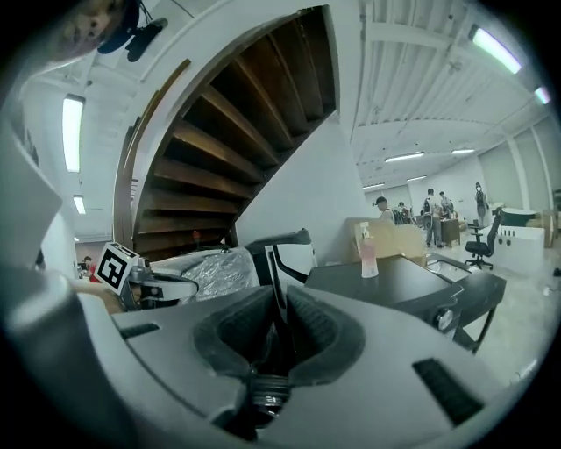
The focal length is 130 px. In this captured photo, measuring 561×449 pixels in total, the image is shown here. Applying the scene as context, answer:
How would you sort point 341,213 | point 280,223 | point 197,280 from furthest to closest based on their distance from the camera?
1. point 280,223
2. point 341,213
3. point 197,280

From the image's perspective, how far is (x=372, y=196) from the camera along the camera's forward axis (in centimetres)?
482.8

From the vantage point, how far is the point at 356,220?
1.338 meters

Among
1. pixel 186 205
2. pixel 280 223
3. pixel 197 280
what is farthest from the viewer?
pixel 280 223

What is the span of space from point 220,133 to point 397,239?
1.488 metres

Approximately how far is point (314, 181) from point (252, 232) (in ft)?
3.424

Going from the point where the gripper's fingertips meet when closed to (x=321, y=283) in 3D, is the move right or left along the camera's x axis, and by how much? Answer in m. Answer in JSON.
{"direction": "right", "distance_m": 0.209}

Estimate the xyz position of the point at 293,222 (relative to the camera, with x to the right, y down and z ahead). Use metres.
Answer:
(0.169, -0.013, 1.606)

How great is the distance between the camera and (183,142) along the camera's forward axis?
2.036 feet

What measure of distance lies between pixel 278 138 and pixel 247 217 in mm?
1063

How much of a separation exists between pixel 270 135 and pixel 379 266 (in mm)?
1400

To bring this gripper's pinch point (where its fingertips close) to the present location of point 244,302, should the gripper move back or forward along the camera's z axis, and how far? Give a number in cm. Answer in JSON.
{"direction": "back", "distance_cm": 3.0}

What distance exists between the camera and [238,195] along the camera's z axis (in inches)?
58.17

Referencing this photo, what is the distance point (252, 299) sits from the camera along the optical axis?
8.4 centimetres

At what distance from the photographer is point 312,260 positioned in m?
1.132

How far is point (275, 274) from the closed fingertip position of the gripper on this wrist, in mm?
1049

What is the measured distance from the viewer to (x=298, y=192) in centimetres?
155.3

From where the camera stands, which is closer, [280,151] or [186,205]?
[186,205]

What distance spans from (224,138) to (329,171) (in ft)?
3.805

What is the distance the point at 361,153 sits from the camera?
267.2cm

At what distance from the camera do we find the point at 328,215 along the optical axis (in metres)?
1.484

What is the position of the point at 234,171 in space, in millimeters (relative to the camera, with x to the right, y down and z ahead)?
(-435, -503, 1191)

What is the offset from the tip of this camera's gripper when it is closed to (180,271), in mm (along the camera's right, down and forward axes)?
(-347, 118, 283)

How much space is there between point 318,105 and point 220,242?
2.203m

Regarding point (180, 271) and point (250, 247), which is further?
point (250, 247)

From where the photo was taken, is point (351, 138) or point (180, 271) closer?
point (180, 271)

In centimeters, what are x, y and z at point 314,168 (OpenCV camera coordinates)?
(41.5, -65.2, 147.8)
